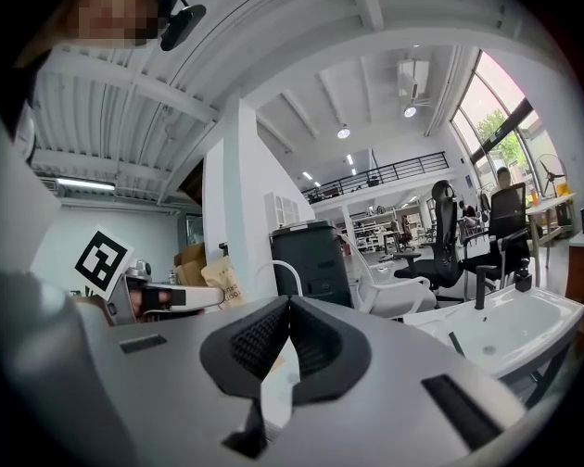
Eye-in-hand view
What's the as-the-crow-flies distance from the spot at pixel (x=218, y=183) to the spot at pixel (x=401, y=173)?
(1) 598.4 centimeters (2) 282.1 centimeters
(1) 598.4 centimeters
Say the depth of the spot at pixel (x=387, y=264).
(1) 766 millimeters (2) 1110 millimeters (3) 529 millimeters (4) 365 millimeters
(2) 1110 millimeters
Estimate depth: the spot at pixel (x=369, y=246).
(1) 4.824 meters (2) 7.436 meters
(1) 4.824 meters
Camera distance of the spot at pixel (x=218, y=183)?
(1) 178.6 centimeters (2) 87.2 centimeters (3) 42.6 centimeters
(1) 178.6 centimeters
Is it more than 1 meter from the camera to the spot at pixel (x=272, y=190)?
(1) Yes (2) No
(1) Yes
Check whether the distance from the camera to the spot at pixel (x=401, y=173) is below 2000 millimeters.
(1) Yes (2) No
(2) No
